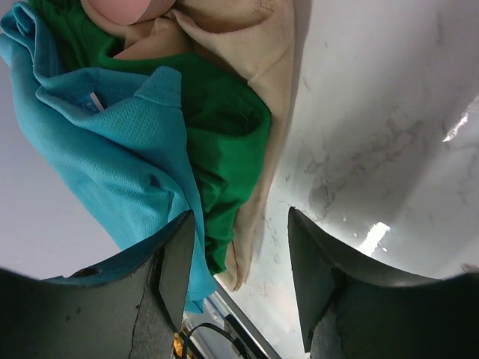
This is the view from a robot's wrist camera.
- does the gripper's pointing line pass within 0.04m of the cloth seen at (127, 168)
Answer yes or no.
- no
